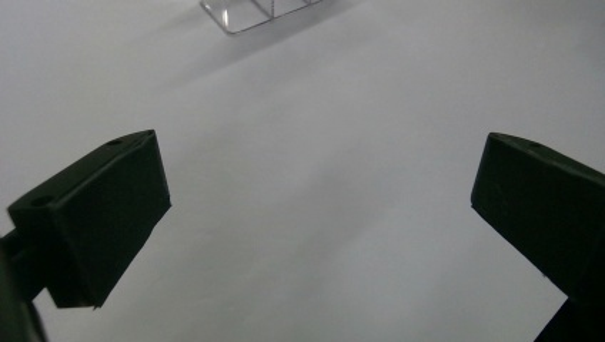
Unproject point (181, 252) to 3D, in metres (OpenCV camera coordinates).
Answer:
(-0.065, 0.045, 0.169)

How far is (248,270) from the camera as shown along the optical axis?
168 mm

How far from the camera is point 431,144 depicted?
22.1cm

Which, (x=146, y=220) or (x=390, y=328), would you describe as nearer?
(x=146, y=220)

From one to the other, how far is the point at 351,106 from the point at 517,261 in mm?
146

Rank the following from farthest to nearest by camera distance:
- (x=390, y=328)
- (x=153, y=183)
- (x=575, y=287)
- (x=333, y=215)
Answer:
(x=333, y=215) > (x=390, y=328) > (x=153, y=183) > (x=575, y=287)

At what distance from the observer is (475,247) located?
18.5 centimetres

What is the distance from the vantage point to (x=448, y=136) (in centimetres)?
22.6

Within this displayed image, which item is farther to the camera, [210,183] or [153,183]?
[210,183]

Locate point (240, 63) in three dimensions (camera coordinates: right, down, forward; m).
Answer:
(-0.048, -0.085, 0.246)

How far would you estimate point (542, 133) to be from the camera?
0.235 metres

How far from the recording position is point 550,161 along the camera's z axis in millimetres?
67

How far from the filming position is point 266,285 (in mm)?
164

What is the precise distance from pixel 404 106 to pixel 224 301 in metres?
0.185

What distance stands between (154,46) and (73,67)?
0.060m

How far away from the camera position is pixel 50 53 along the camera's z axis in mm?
232

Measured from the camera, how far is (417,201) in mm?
197

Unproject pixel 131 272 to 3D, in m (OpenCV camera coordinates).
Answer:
(-0.089, 0.054, 0.161)

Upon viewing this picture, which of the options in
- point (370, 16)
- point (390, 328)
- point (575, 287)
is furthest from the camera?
point (370, 16)

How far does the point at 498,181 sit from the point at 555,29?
13.11 inches

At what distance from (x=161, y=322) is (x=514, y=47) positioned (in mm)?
352

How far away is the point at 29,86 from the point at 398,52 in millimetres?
284
